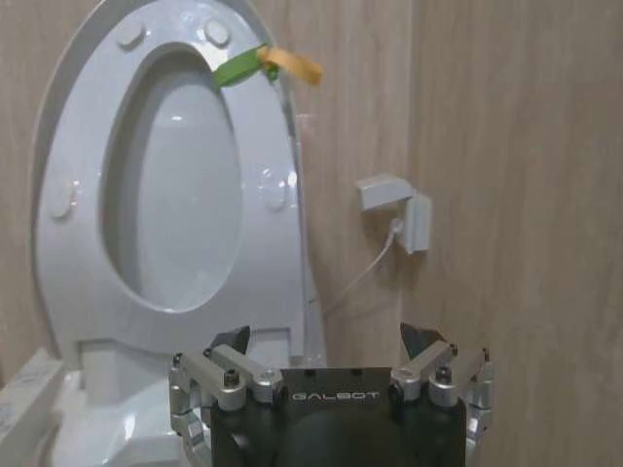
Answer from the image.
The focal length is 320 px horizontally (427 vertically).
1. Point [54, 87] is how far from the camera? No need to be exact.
45 centimetres
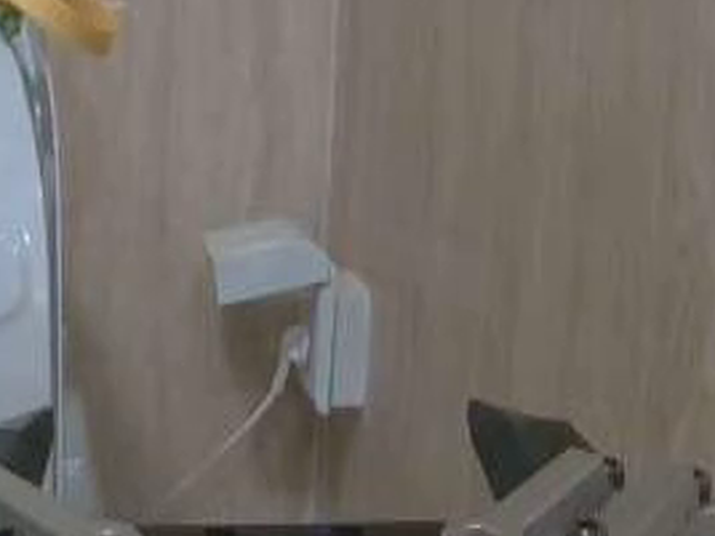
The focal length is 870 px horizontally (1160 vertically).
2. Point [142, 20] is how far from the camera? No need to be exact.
91 centimetres
